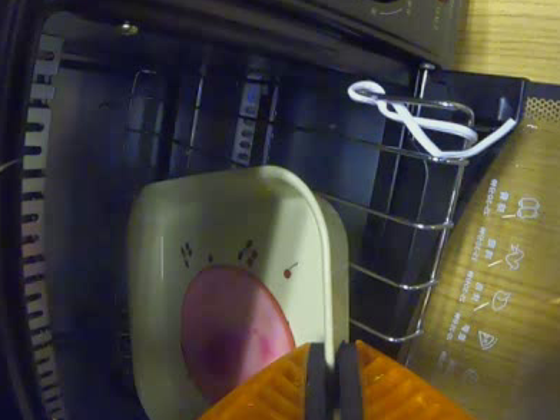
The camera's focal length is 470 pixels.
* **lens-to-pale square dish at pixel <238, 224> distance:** 185 mm.
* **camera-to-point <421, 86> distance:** 164 mm.
